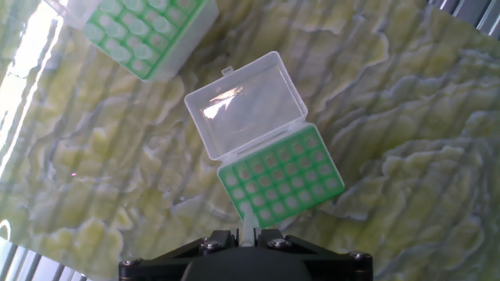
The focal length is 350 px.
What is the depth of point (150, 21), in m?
0.37
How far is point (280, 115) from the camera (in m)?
0.52
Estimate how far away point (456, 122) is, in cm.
51.9
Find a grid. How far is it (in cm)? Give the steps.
Location: (282, 179)
Opposite edges: (235, 203), (329, 156)
Apparent size = √((329 - 235)² + (203 - 156)²) = 105 px
True size ≈ 12.0 cm
Depth = focal length · true size / apparent size = 350 · 12.0 / 105 = 40.0 cm
